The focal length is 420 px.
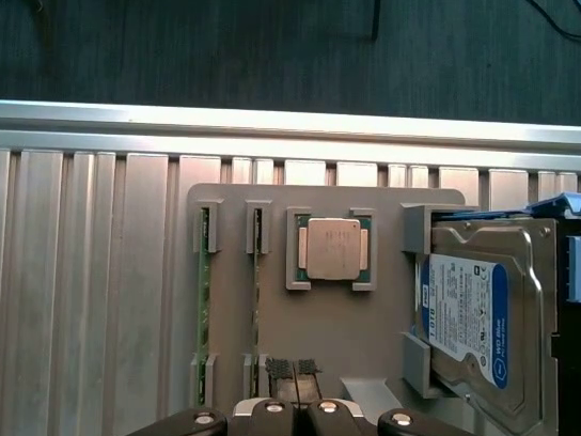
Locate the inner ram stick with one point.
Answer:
[255,287]

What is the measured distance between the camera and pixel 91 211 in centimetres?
31.0

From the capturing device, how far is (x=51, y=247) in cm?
30.6

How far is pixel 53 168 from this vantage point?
307mm

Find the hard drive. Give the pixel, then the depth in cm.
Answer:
[472,314], 23.1 cm

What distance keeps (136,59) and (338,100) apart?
574 millimetres

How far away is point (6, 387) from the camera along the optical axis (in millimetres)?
301

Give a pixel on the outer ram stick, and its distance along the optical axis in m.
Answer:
(202, 287), 0.285 m

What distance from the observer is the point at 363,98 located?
1.192 meters

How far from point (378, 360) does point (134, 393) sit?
182 mm

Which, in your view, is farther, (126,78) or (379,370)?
(126,78)

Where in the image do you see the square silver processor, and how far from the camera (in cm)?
[330, 248], 29.9 cm

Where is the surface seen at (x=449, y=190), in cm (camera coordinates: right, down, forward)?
(12.0, -2.1, 32.4)

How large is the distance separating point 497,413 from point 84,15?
51.88 inches

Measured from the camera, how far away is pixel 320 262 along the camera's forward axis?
29.9cm

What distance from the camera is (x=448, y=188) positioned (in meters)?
0.324

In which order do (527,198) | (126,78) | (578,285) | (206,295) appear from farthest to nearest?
1. (126,78)
2. (527,198)
3. (206,295)
4. (578,285)

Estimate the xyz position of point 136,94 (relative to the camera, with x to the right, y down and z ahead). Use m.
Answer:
(-0.425, -0.340, 1.130)

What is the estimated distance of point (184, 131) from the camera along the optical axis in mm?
319

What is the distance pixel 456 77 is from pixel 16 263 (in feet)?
4.027

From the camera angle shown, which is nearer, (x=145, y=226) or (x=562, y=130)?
(x=145, y=226)

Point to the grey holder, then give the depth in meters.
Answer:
[344, 337], 0.313 meters
